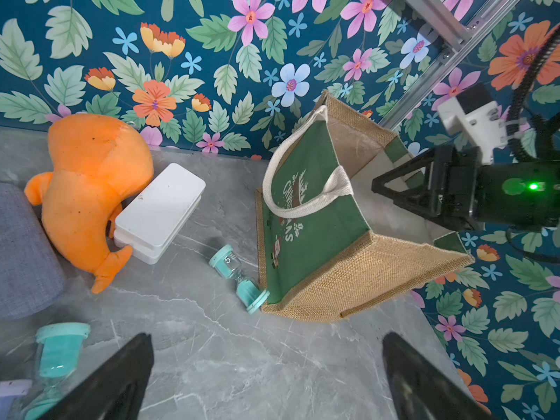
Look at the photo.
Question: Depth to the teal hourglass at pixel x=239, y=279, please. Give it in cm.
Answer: roughly 37.0 centimetres

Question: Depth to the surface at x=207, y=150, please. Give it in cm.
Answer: roughly 52.7 centimetres

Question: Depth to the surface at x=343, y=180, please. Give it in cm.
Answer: roughly 25.5 centimetres

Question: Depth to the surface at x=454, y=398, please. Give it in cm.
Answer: roughly 6.4 centimetres

